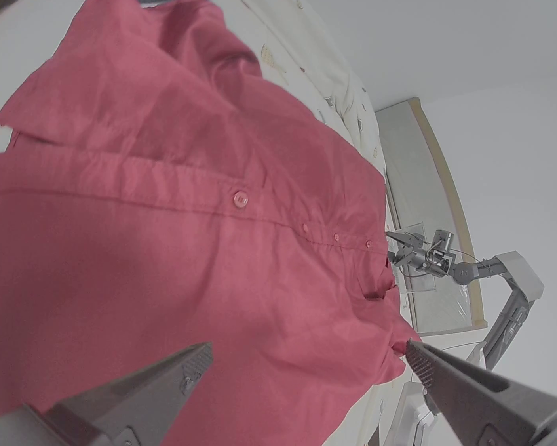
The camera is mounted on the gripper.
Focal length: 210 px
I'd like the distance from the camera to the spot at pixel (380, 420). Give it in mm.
285
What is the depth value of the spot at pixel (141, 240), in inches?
3.9
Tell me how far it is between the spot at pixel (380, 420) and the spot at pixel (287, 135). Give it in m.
0.561
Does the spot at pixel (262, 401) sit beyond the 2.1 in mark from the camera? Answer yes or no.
yes
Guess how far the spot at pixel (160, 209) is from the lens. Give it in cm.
10.9
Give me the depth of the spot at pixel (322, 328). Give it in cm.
19.5
